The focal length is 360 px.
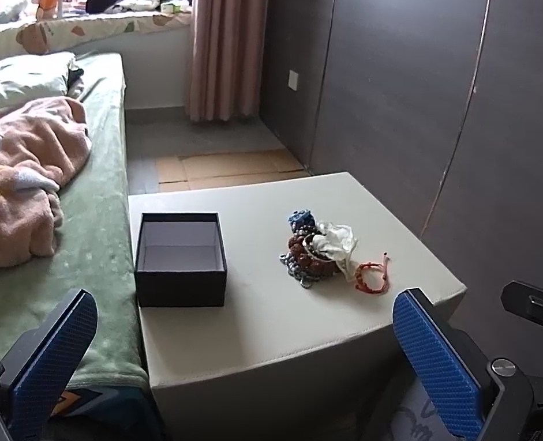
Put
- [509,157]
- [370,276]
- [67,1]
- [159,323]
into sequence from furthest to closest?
[67,1]
[509,157]
[370,276]
[159,323]

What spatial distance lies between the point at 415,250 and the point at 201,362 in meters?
0.369

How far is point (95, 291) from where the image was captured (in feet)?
1.308

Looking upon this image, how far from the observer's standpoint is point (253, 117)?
2.137 meters

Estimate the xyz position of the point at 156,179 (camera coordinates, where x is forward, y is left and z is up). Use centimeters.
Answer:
(146.0, 49.3, 17.1)

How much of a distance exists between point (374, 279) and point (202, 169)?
1228mm

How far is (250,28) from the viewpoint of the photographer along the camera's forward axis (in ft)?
5.593

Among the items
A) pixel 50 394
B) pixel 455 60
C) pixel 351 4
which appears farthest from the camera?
pixel 351 4

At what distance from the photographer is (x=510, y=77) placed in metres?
0.626

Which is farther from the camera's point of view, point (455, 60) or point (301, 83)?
point (301, 83)

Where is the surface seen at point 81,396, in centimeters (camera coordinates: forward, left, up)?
(29.3, 18.7, -18.5)

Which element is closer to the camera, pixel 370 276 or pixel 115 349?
pixel 115 349

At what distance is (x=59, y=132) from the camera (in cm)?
60.9

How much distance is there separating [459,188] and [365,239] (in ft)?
1.538

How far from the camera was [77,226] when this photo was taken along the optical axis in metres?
0.489

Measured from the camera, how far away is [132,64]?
170.0 cm

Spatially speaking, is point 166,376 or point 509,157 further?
point 509,157

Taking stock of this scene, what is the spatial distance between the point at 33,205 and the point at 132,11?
1.689 m

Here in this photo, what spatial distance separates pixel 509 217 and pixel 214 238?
68.6 cm

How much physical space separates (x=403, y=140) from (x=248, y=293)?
0.801 meters

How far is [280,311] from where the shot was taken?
42.3 cm

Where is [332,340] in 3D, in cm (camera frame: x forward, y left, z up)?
(38.9, -7.1, -13.9)

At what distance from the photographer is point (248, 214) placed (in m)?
0.581
